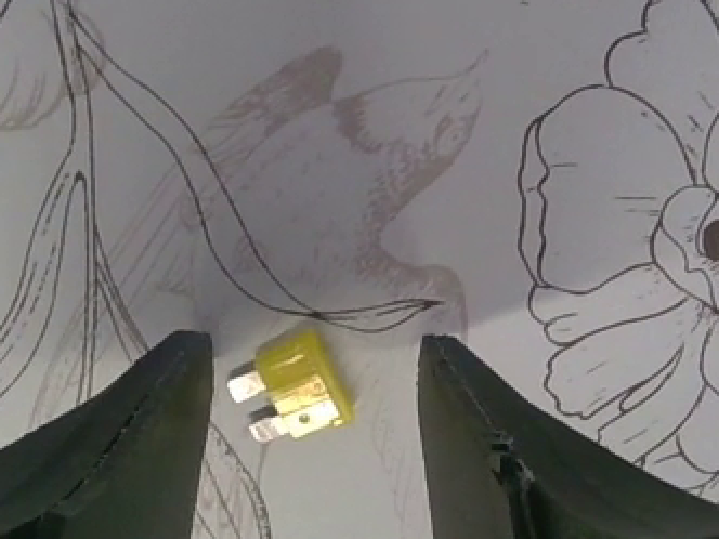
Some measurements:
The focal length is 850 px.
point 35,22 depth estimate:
12.9 cm
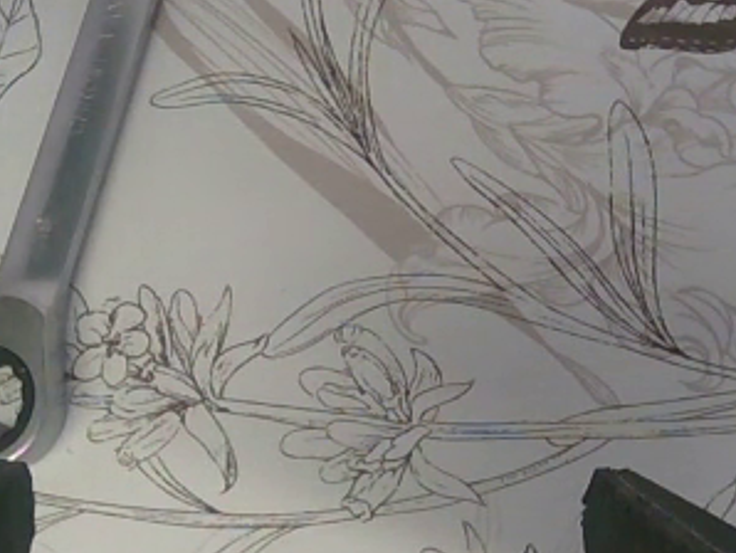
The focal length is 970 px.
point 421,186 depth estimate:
24.5 cm
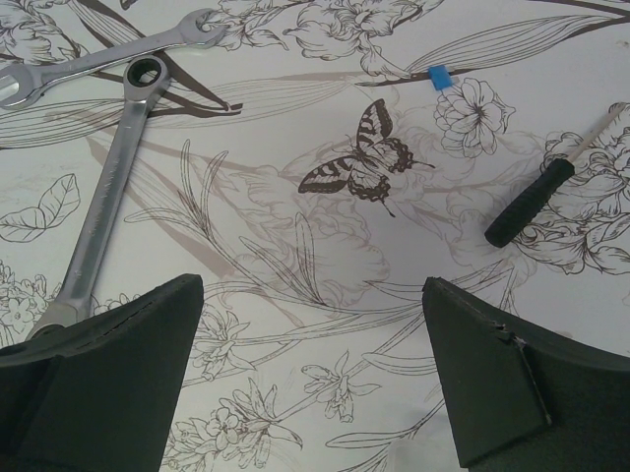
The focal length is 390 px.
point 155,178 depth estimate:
27.1 cm
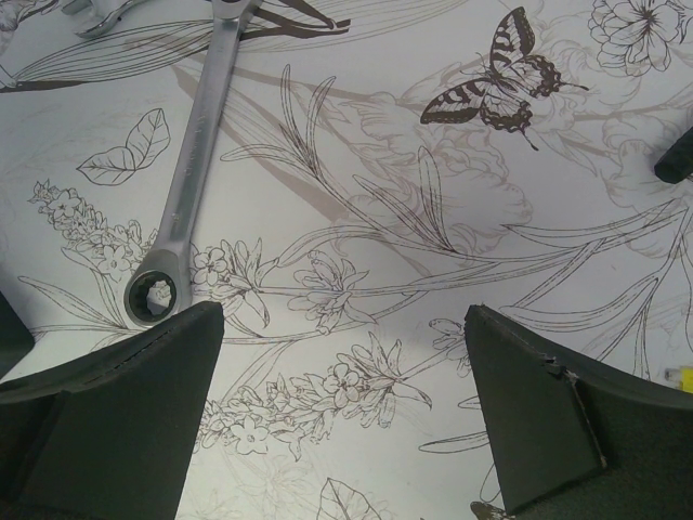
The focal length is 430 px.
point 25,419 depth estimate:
5.6 cm
